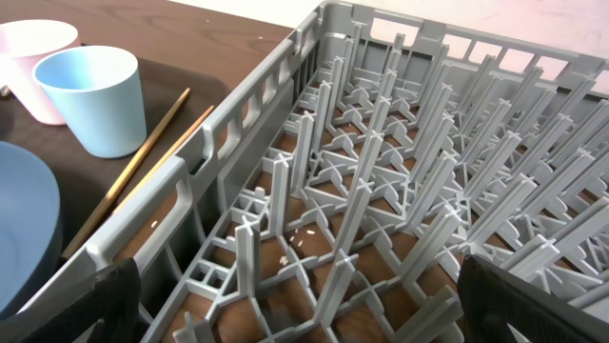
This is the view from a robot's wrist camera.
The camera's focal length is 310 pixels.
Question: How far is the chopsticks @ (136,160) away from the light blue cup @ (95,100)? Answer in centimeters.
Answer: roughly 6.7 centimeters

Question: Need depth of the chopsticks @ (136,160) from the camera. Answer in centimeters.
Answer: Around 28.9 centimeters.

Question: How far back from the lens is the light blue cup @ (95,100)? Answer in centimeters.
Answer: The depth is 24.1 centimeters.

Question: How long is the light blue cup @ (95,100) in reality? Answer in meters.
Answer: Estimated 0.098 meters.

